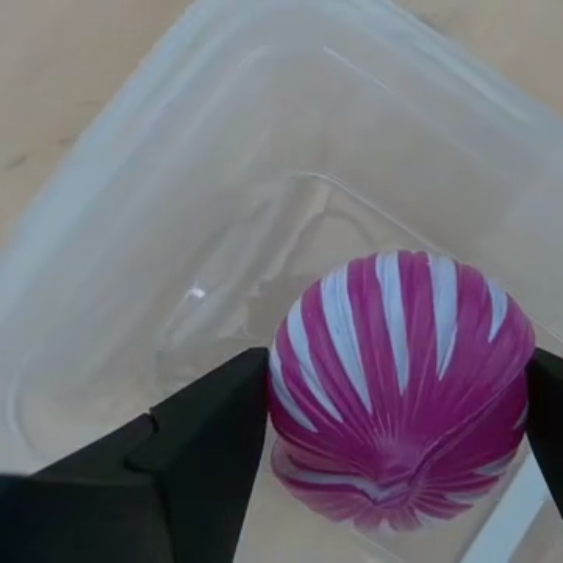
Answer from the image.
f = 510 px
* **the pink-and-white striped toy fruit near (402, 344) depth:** 3.5 in
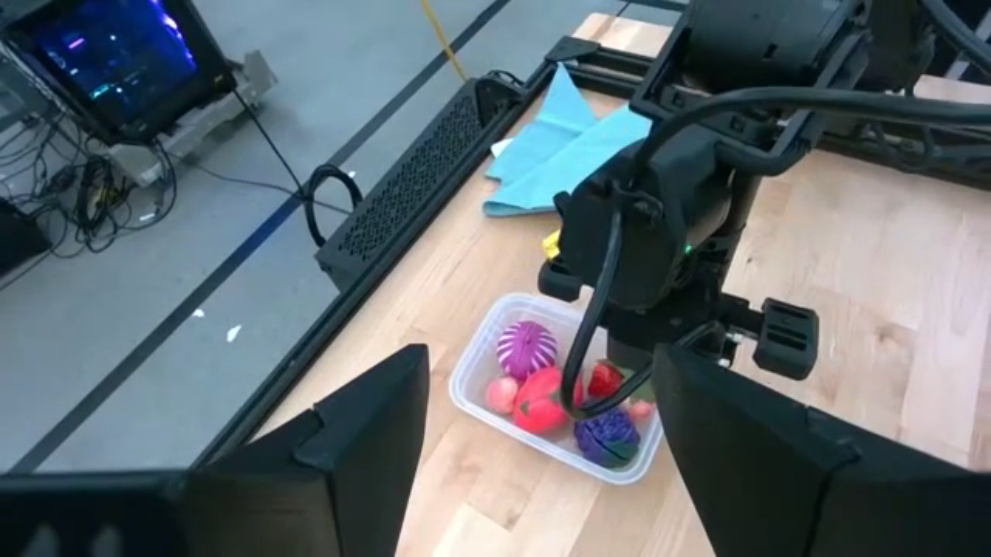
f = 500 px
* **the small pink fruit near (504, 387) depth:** 17.3 in
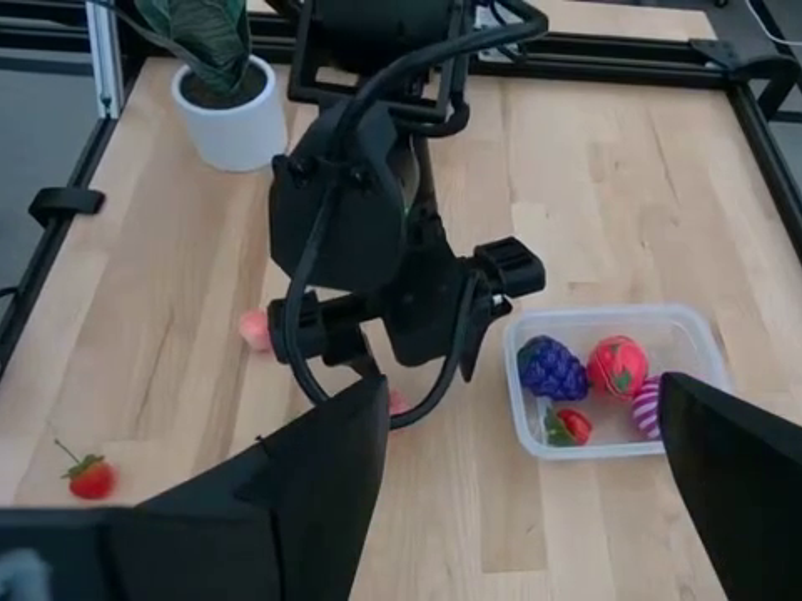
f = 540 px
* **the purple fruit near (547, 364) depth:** 16.7 in
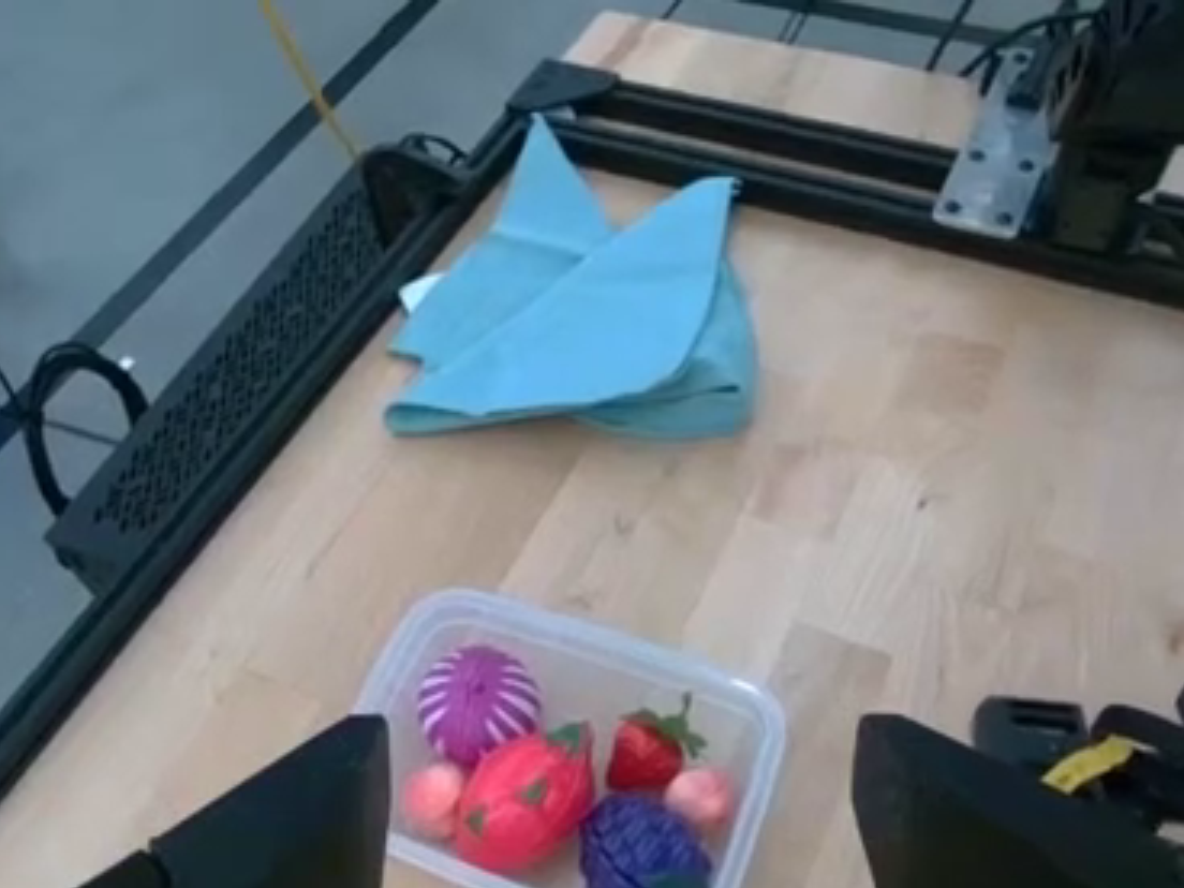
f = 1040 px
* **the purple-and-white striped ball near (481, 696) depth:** 17.7 in
